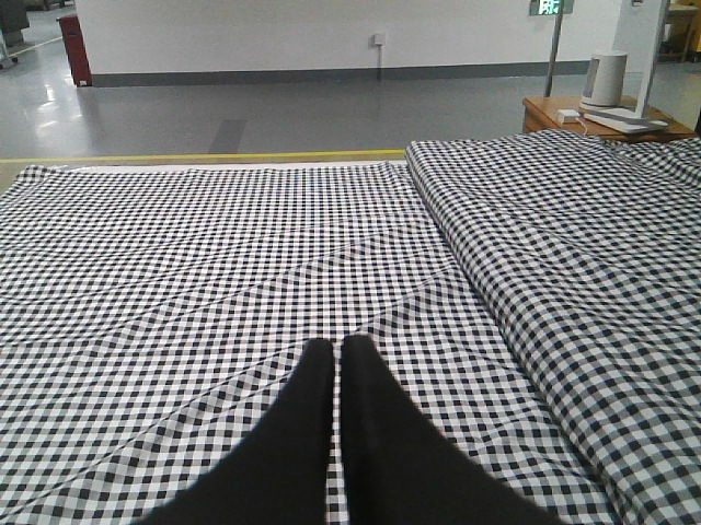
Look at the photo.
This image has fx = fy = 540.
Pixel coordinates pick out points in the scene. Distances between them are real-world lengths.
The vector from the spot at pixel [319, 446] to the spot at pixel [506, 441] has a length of 65.1 cm.
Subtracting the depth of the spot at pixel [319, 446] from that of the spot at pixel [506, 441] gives 58.0 cm.
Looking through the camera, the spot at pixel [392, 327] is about 86.3 cm away.
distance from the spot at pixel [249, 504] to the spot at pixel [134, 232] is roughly 120.4 cm
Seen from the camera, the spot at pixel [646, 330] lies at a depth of 69.8 cm.
